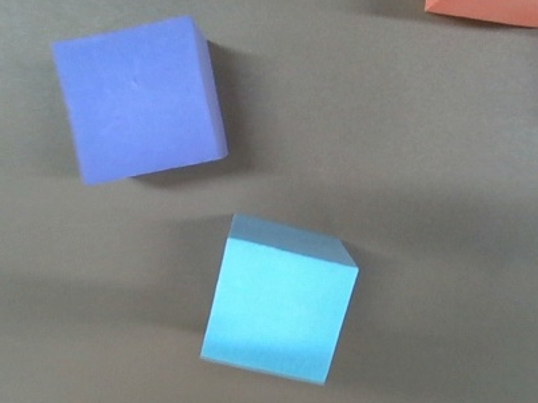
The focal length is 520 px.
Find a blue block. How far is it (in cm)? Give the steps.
Position in the image: (136, 86)
Opposite edges: (126, 30), (155, 171)
Apparent span = sqrt((155 - 126)**2 + (171 - 30)**2) = 144 px
Actual span ~ 5.7 cm
Distance from the camera = focal length * actual span / apparent span = 520 * 5.7 / 144 = 20.6 cm
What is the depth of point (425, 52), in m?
0.264
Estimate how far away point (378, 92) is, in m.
0.269
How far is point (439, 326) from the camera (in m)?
0.297
